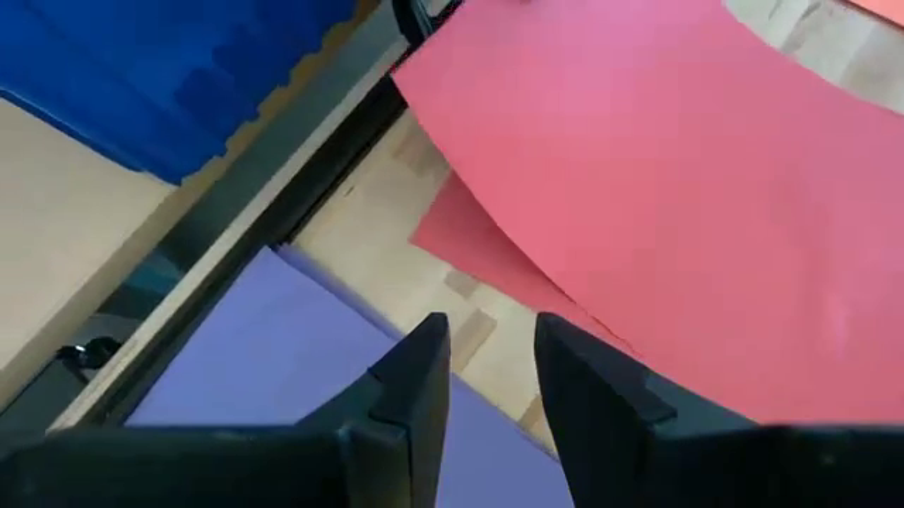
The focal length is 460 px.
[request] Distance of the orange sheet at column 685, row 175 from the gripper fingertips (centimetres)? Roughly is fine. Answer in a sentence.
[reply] Measured from the fingertips, the orange sheet at column 685, row 175 is 25 centimetres away.
